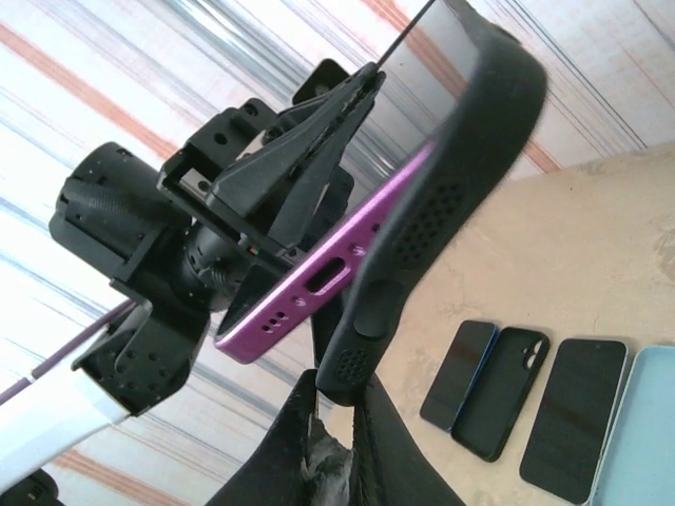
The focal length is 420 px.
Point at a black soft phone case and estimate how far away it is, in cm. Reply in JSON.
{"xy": [490, 410], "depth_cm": 45.7}
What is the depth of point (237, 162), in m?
0.18
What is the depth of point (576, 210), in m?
0.54
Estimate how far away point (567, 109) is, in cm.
52.5
